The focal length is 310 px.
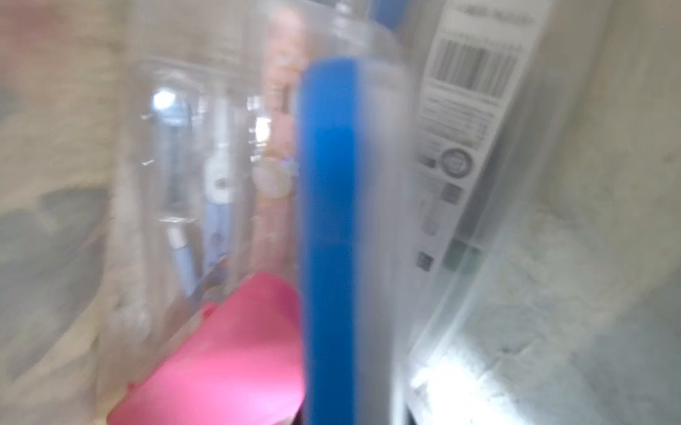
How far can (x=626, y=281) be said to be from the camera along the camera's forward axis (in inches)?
2.92

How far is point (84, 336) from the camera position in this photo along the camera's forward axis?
139 millimetres

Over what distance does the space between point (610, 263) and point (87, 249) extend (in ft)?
0.571

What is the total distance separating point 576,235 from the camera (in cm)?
7.9

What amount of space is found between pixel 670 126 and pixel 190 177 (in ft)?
0.442

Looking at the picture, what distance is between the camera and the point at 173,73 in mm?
104

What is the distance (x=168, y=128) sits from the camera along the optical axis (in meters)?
0.108

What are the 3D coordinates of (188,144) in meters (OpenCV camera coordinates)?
(-0.051, -0.021, 0.109)

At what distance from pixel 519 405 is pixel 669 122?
0.086 meters

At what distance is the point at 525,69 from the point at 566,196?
3.3 cm

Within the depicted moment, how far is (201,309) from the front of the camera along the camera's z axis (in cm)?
12.7

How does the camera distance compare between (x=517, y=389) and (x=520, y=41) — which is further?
(x=517, y=389)

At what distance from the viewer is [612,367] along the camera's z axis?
8.0 cm

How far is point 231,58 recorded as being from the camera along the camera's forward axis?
3.93 inches

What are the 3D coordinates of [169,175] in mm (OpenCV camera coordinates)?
(-59, -12, 113)
